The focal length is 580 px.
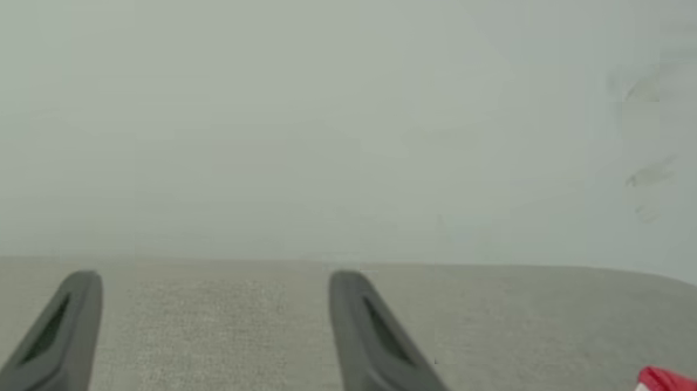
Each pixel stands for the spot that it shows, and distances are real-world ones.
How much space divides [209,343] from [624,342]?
0.853 ft

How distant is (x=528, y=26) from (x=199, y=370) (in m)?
0.468

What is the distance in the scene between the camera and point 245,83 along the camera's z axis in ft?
1.985

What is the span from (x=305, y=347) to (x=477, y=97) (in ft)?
1.223

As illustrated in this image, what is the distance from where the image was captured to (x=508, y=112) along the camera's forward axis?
0.639m

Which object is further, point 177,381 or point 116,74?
point 116,74

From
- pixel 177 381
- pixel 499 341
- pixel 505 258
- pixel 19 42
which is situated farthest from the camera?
pixel 505 258

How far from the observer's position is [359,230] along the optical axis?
668 mm

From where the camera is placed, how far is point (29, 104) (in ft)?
1.932

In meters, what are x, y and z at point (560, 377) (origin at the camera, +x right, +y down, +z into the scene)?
(0.118, 0.104, 0.350)

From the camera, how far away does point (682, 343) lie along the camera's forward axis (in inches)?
16.02

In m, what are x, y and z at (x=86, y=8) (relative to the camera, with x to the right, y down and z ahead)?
(-0.268, -0.197, 0.566)

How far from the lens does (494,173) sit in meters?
0.659

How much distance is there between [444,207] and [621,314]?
0.255 metres

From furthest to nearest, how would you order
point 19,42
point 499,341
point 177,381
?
point 19,42, point 499,341, point 177,381

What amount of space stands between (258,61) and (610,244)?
42.7 centimetres

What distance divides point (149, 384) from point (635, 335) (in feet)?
1.017

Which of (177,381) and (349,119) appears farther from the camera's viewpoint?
(349,119)

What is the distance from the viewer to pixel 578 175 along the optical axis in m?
0.666

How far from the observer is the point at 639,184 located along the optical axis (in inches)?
26.50

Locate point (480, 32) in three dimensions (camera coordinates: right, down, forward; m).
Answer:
(0.121, -0.155, 0.611)

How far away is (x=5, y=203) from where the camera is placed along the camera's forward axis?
0.621 meters

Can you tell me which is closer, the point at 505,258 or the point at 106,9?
the point at 106,9
